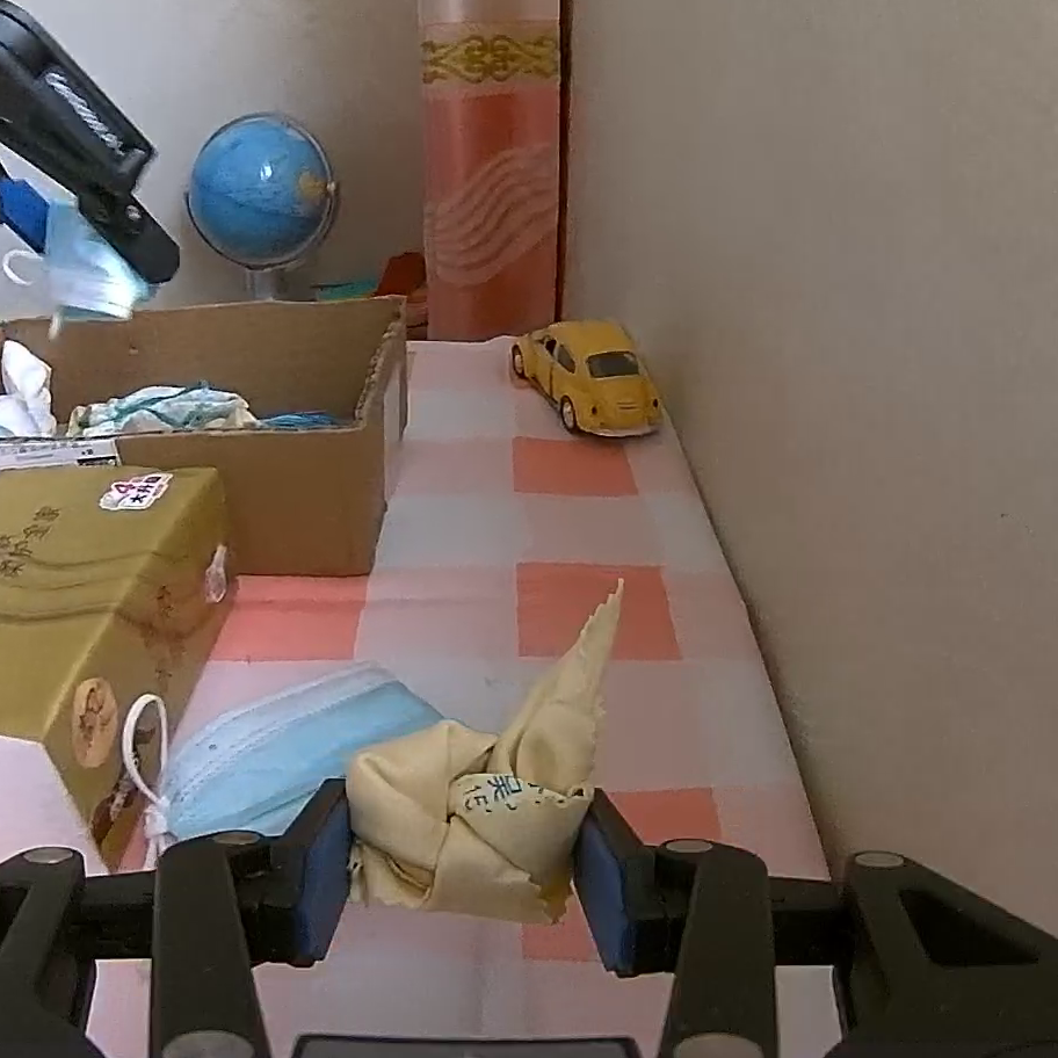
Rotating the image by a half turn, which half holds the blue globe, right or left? Right
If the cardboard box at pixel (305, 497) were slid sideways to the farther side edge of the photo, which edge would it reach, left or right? Right
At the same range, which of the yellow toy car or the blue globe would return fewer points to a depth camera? The yellow toy car
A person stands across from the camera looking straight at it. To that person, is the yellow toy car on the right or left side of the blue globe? Left
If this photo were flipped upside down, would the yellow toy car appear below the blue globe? No
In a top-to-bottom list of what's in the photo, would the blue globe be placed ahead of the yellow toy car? Yes
